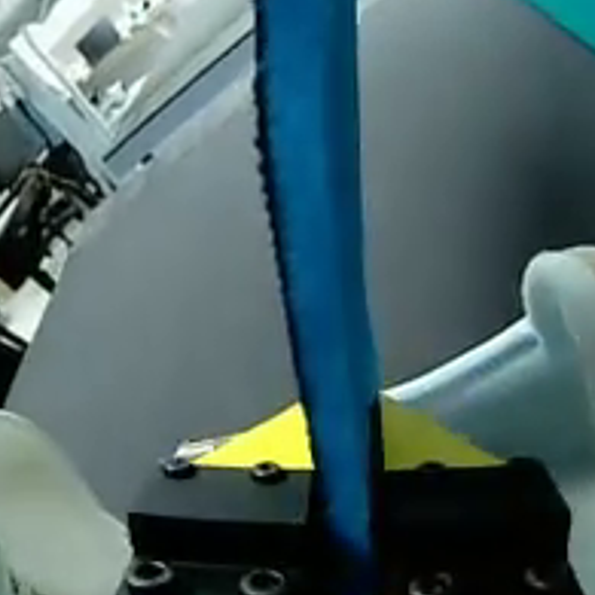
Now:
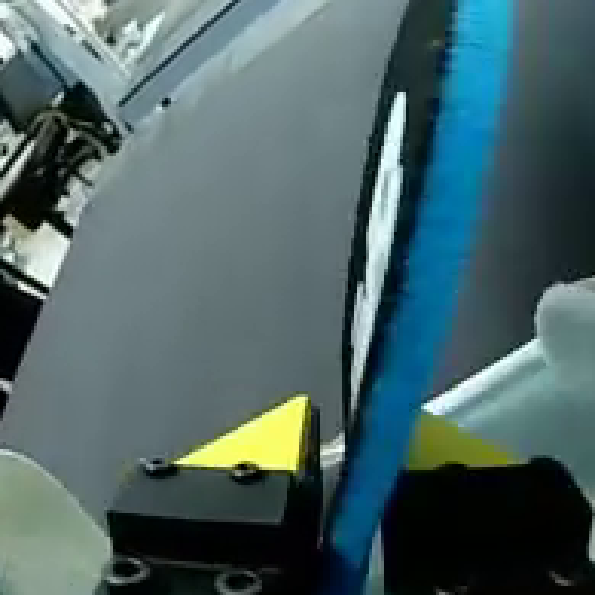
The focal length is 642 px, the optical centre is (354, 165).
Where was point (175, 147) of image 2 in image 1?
[160, 196]
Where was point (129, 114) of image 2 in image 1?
[112, 171]
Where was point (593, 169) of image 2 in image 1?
[557, 187]
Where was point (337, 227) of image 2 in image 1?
hidden
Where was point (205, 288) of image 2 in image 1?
[188, 323]
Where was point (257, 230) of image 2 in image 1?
[238, 267]
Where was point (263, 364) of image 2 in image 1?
[244, 389]
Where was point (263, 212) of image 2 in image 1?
[244, 250]
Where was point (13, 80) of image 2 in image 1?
out of view
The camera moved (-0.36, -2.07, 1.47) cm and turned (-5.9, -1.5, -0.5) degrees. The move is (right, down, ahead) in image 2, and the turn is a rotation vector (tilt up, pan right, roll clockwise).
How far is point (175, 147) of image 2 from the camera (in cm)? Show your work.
Same point in image 1: (160, 196)
Lens distortion: too large to triangulate
Estimated depth ≈ 74.4 cm
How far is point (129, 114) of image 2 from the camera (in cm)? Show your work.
Same point in image 1: (112, 171)
Lens distortion: too large to triangulate
Estimated depth ≈ 126.2 cm
